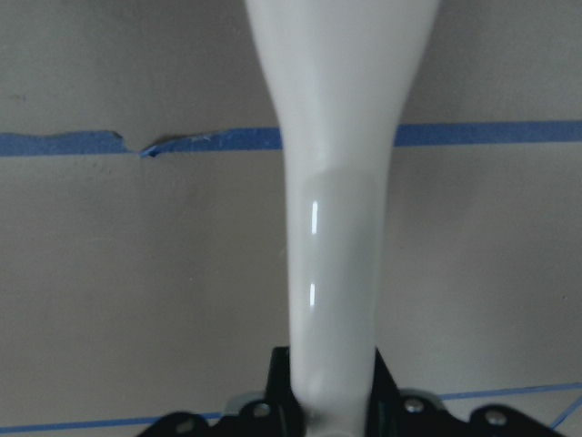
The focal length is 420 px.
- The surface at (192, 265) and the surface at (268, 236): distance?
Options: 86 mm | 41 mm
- 41 mm
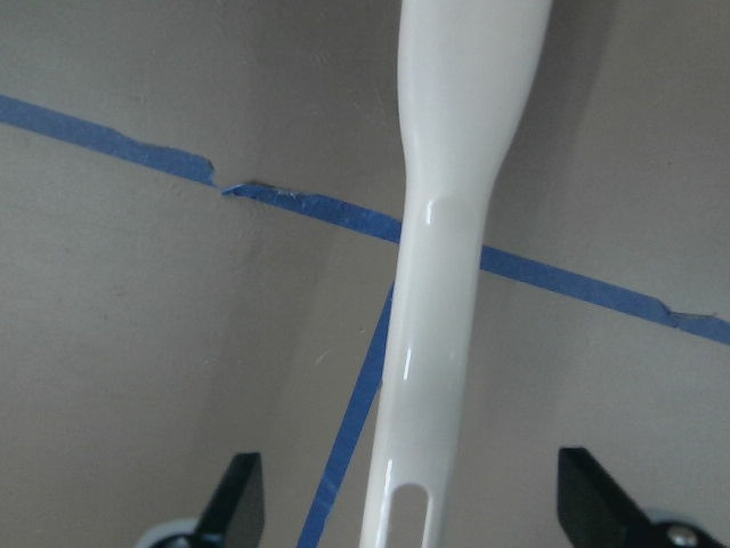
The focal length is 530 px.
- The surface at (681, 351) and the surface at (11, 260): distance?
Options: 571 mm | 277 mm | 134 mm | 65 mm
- 277 mm
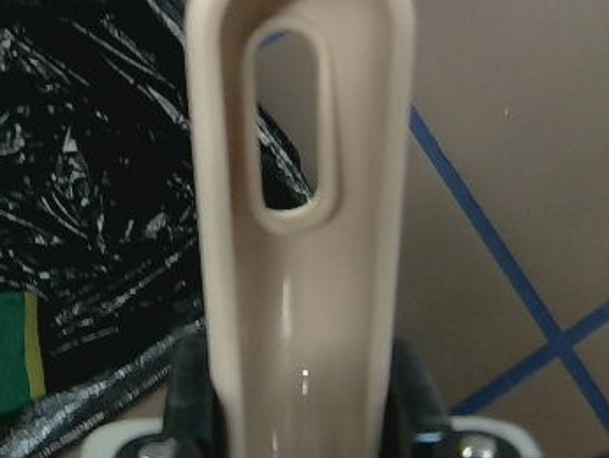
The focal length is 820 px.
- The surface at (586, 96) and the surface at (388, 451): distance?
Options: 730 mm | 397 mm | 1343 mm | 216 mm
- 397 mm
